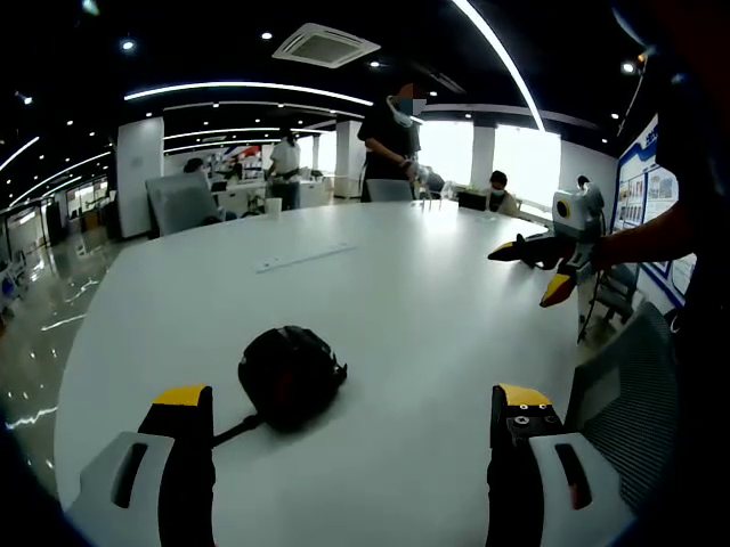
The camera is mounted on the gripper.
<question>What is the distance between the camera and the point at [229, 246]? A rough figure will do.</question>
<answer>Somewhere near 64 centimeters.</answer>
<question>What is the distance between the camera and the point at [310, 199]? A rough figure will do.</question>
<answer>Somewhere near 372 centimeters.</answer>
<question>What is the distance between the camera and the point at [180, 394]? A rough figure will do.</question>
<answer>Somewhere near 8 centimeters.</answer>
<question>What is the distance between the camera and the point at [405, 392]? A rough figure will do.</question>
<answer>Somewhere near 24 centimeters.</answer>
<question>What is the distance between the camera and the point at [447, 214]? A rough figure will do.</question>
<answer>Somewhere near 130 centimeters.</answer>
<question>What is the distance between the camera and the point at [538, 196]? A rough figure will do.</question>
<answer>Somewhere near 399 centimeters.</answer>
